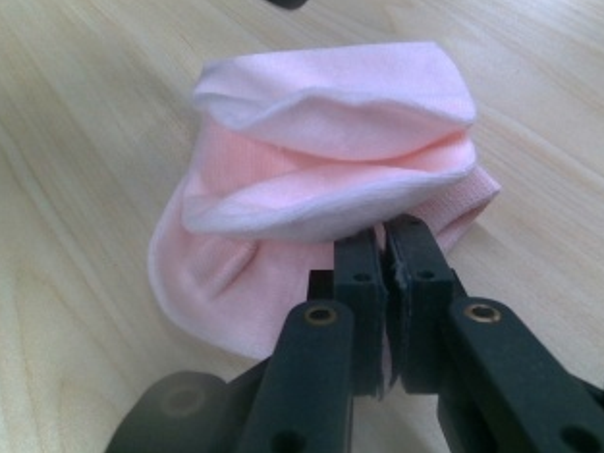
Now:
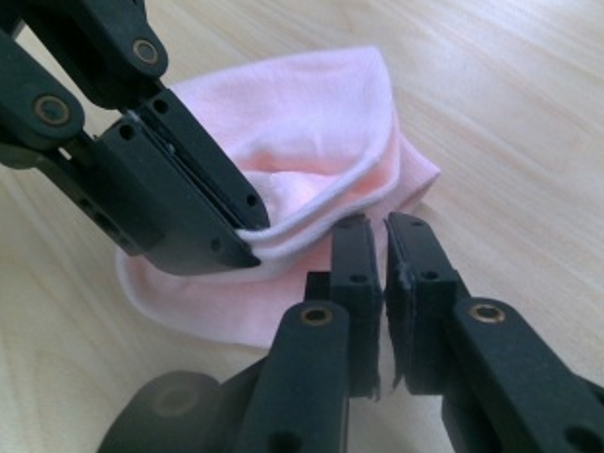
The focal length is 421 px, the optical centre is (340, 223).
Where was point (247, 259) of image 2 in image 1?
moved
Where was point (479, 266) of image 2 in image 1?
[549, 296]
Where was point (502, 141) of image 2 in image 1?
[565, 154]
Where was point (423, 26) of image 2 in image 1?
[471, 26]
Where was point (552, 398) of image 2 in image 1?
on the gripper
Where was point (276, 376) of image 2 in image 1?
on the gripper
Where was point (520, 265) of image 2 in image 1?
[594, 295]
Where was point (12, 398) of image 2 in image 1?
[33, 433]
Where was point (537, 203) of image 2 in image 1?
out of view
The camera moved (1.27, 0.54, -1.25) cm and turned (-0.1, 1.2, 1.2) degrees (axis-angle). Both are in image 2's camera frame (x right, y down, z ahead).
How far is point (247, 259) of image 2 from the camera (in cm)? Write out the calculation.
In image 1: it moved, so can't triangulate
Depth by eye ≈ 9.1 cm
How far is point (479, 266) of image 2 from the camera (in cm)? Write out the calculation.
In image 1: (549, 296)
Lens distortion: small
Without the rotation = (549, 296) rotated by (0.1, -1.2, -1.2) degrees = (540, 290)
Parallax in x = 540 − 479 = 61 px
Pixels from centre = 540 − 340 = 200 px
Depth = (focal length × move right − pixels from centre × move ahead) / parallax = (421 × 1.27 − 200 × (-1.25)) / 61 = (534.67 − (-250)) / 61 = 784.67 / 61 = 12.9 cm
